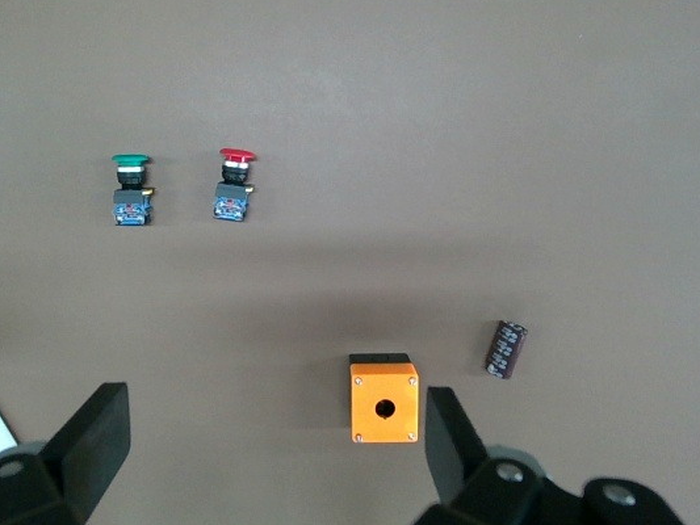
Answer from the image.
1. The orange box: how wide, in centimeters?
7.3
